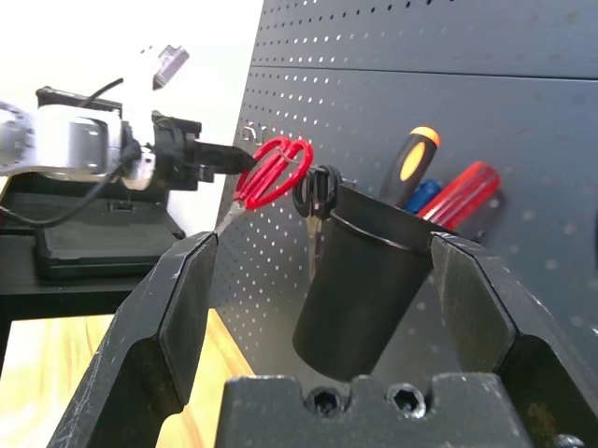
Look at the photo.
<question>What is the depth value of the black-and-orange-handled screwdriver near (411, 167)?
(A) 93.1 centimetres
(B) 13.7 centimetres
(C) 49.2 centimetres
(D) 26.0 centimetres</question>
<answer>(D)</answer>
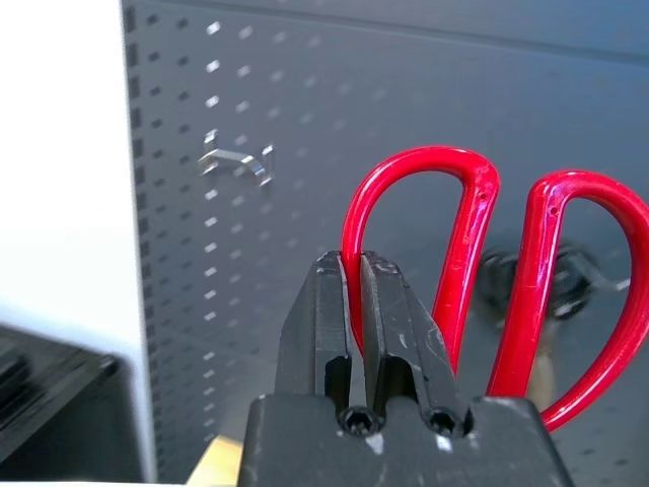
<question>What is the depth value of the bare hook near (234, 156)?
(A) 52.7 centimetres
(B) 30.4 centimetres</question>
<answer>(B)</answer>
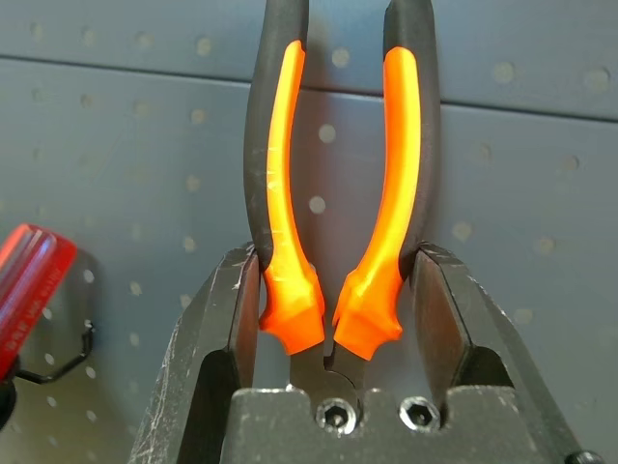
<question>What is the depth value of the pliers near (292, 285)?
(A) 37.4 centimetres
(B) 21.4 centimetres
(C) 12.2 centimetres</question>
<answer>(C)</answer>
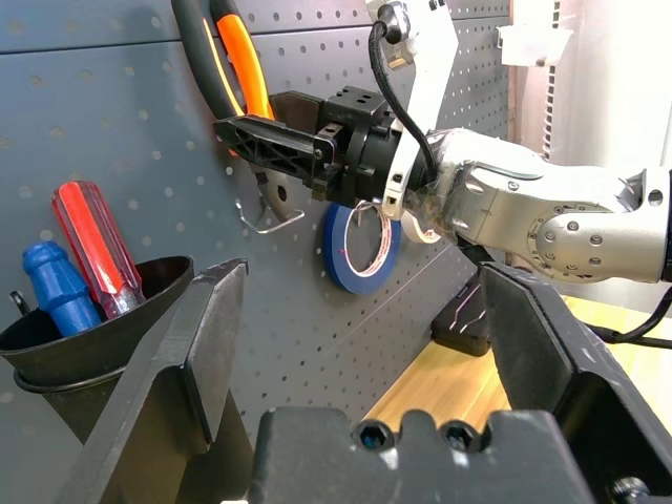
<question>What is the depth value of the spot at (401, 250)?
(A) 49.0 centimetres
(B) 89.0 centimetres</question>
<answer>(A)</answer>
